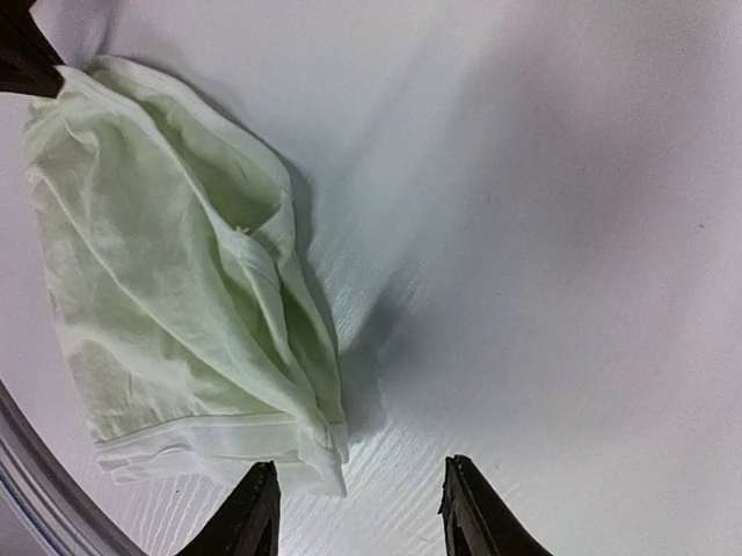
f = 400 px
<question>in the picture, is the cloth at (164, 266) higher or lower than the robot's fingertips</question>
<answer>Higher.</answer>
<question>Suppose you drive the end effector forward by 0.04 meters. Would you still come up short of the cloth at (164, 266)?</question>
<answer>yes</answer>
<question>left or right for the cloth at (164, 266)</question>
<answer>Left.</answer>
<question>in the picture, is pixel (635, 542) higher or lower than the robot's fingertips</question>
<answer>Lower.</answer>
